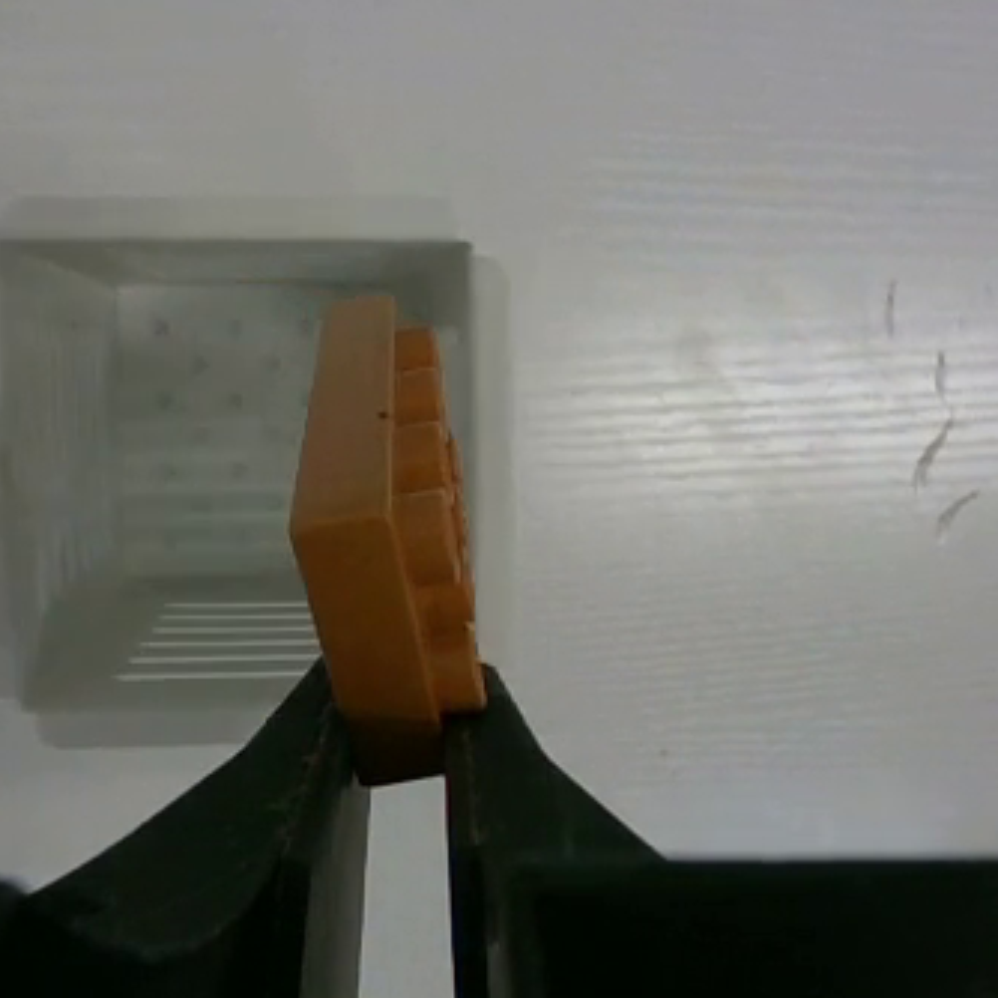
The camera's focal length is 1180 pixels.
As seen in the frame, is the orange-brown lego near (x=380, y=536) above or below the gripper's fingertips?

above

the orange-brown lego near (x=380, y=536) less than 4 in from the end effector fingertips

yes

